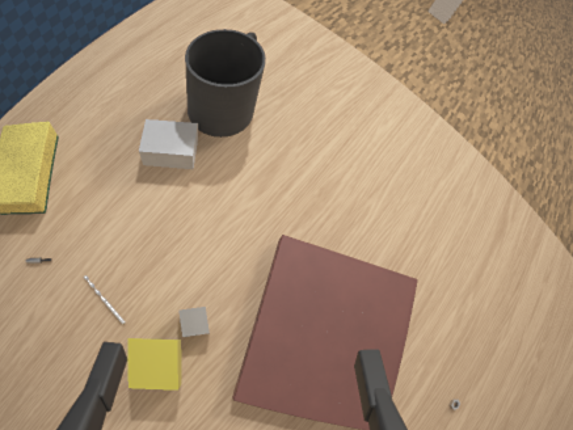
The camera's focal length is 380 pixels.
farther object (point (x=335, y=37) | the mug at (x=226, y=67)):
Point (x=335, y=37)
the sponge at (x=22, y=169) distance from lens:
359 millimetres
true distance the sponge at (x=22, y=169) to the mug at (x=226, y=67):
281 millimetres
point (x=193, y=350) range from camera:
376 millimetres
